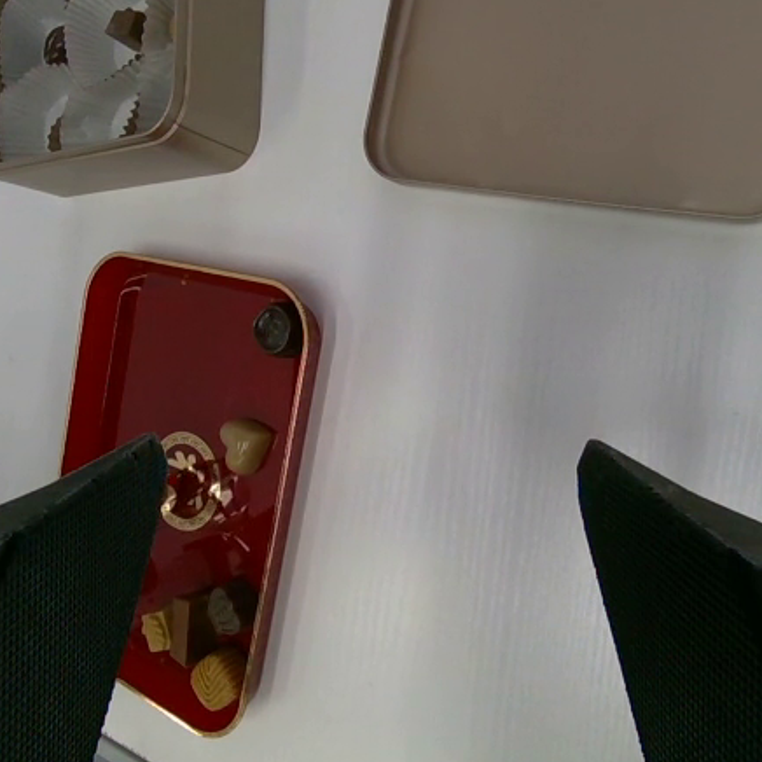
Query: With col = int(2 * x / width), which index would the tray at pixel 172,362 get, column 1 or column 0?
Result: column 0
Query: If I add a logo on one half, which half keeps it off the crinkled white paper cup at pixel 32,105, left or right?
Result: right
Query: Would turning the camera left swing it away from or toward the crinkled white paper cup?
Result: toward
